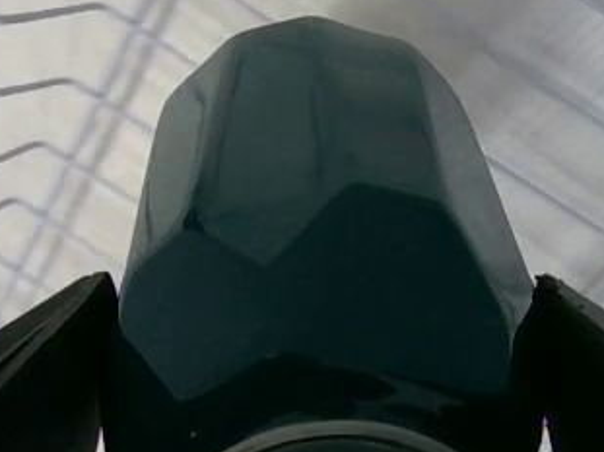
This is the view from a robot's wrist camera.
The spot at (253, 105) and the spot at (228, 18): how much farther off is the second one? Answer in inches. 5.1
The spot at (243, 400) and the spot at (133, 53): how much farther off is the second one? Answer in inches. 7.6
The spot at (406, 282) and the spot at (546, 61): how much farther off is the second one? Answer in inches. 5.6
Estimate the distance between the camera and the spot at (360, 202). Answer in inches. 4.4
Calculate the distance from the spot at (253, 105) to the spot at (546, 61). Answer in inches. 5.6
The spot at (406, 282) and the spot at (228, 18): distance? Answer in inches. 7.5
